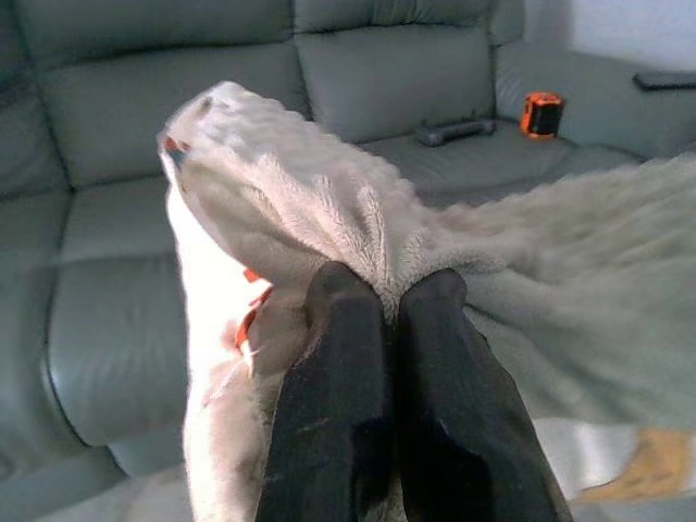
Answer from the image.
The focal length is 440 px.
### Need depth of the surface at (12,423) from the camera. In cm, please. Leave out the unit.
52.5

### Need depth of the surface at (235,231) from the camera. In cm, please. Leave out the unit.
12.3

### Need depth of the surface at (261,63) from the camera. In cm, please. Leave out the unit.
101.6

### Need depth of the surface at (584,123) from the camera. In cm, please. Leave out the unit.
106.6

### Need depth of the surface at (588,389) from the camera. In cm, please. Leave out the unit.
10.6

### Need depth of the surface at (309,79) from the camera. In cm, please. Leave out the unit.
106.7

